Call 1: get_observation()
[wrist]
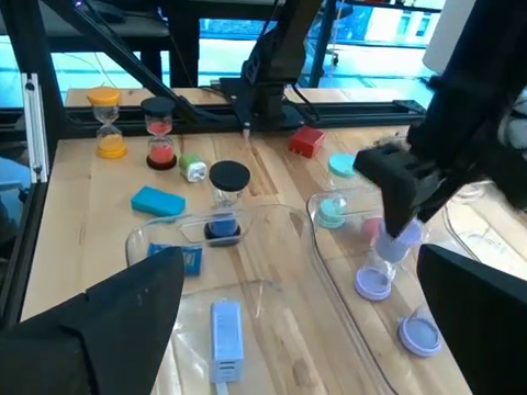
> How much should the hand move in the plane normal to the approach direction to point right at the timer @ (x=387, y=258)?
right 10.8 centimetres; down 13.8 centimetres
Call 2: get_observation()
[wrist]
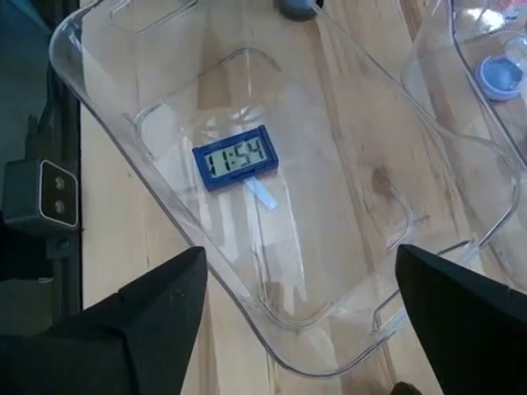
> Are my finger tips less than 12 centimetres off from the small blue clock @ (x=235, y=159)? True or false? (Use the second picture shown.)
false
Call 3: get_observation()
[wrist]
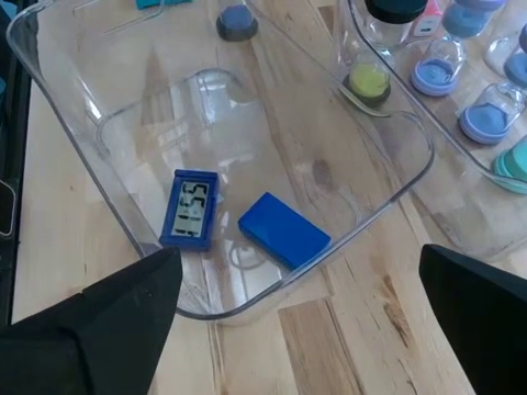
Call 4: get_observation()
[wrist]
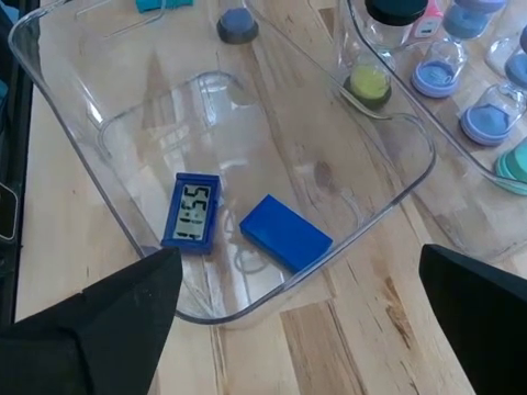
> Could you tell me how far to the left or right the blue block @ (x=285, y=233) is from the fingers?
left 0.4 centimetres
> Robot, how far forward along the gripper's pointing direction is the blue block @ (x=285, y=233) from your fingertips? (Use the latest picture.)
13.9 centimetres
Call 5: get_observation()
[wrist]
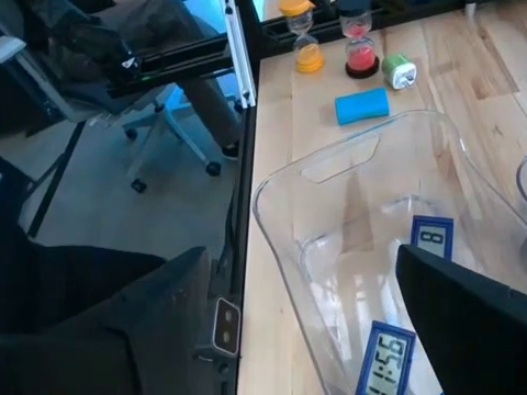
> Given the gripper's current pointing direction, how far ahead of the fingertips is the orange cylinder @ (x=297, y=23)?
42.4 centimetres
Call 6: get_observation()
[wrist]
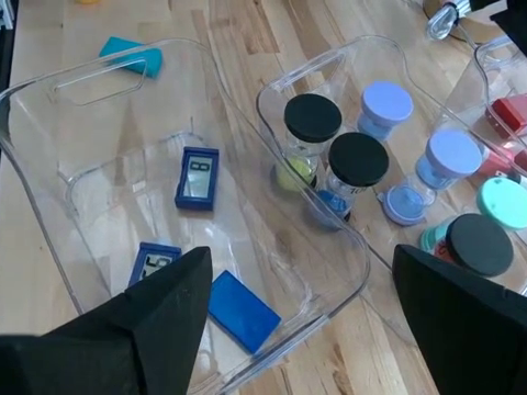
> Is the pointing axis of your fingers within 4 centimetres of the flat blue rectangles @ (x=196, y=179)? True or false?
false
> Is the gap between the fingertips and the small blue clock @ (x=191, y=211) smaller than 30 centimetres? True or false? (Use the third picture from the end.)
true
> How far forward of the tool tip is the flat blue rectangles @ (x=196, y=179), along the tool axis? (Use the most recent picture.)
23.0 centimetres
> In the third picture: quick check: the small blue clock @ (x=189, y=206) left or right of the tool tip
left
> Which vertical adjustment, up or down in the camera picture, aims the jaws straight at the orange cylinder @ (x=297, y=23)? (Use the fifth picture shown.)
up
